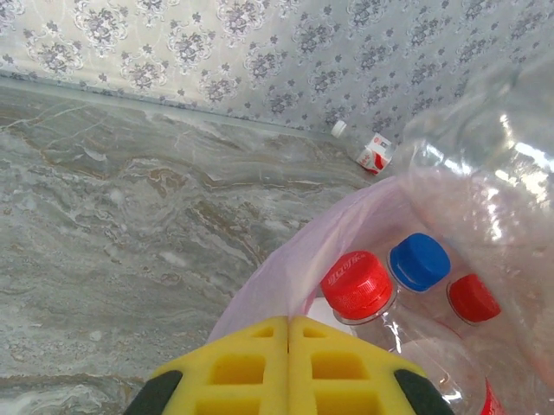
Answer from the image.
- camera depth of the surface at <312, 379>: 0.060 meters
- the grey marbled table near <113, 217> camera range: 0.412 meters
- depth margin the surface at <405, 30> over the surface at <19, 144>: 0.121 meters
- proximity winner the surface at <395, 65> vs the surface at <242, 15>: the surface at <242, 15>
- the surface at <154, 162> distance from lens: 0.480 meters
